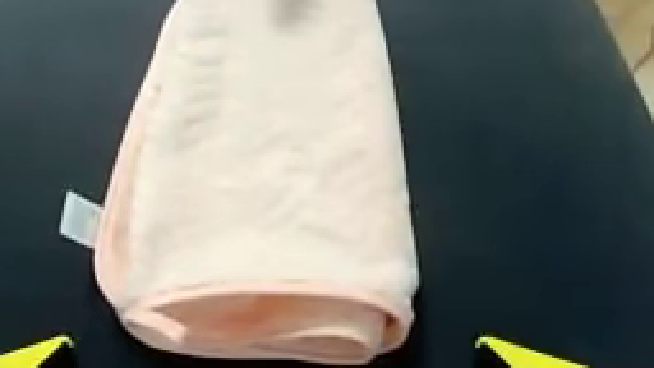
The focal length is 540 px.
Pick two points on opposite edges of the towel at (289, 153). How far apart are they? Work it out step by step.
Physical size ≈ 18.6 cm
Edge pixels: (118, 153), (402, 153)
Size in the image = 402 - 118 = 284 px
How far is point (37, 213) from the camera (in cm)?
36.1
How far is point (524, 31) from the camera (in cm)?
46.7
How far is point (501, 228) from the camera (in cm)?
34.3
